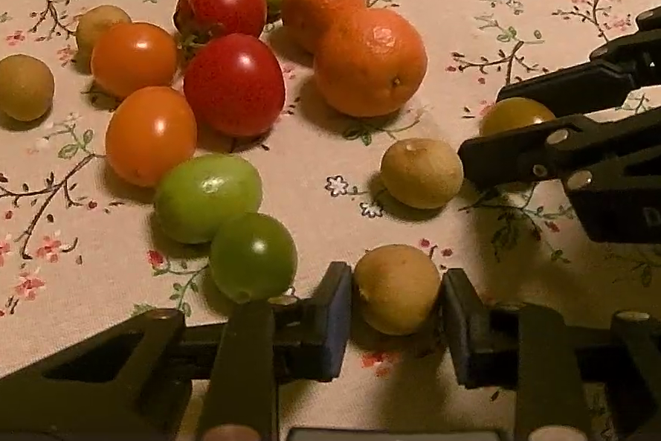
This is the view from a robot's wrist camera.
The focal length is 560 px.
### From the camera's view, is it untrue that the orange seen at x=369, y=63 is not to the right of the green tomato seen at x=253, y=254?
yes

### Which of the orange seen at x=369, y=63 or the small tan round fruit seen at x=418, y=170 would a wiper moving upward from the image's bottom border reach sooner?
the small tan round fruit

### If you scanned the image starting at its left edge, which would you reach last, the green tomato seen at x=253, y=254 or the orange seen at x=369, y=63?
the orange

